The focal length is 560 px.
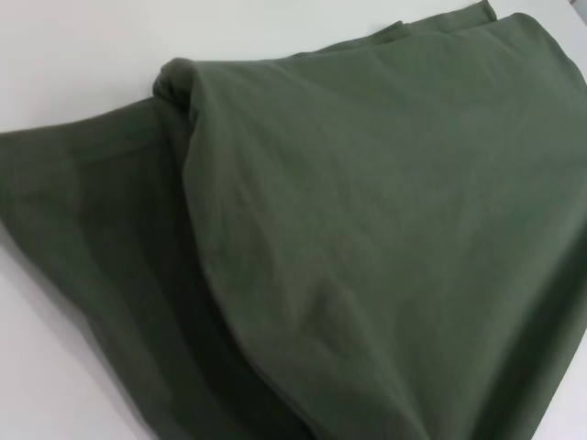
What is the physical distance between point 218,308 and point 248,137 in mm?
87

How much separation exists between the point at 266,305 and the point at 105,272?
0.064m

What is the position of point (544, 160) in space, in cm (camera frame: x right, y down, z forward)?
(20.9, -5.1, 45.9)

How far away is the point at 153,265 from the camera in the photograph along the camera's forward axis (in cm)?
21.7

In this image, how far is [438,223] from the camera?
0.333 m

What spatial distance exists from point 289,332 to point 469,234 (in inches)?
6.60

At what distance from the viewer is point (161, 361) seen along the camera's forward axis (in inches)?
7.88

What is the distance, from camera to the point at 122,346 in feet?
0.635

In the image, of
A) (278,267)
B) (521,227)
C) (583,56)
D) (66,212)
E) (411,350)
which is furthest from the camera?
(583,56)

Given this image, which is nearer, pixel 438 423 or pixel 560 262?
pixel 438 423

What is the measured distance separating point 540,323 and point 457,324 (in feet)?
0.270

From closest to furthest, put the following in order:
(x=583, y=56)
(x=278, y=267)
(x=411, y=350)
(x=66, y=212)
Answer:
1. (x=66, y=212)
2. (x=278, y=267)
3. (x=411, y=350)
4. (x=583, y=56)

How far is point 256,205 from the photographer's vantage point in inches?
9.75

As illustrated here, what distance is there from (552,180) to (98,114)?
36.5 cm

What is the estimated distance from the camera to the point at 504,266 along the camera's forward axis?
0.351m

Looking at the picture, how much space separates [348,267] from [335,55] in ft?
0.501

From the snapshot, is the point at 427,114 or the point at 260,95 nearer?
the point at 260,95

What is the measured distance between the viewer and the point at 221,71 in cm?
27.9

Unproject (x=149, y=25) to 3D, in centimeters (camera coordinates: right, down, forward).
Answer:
(-6.6, -9.6, 27.1)

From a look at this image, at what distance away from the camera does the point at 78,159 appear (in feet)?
0.706

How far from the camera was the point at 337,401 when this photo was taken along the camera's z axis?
0.743 ft

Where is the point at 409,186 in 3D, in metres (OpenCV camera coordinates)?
(0.072, -0.022, 0.332)

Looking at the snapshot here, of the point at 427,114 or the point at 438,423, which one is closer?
the point at 438,423
